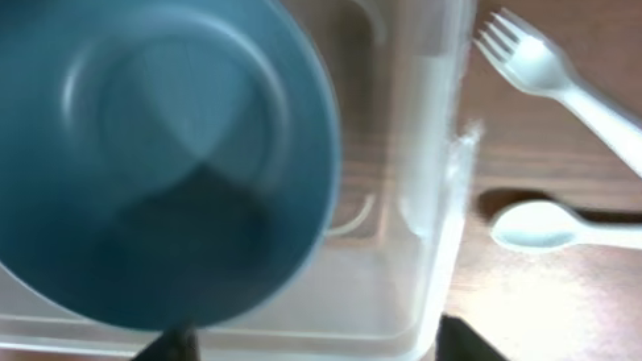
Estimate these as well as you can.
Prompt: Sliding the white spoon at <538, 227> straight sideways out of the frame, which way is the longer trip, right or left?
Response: Left.

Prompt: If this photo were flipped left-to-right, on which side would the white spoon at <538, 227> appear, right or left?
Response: Left.

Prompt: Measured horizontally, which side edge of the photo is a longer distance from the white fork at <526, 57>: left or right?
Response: Left.

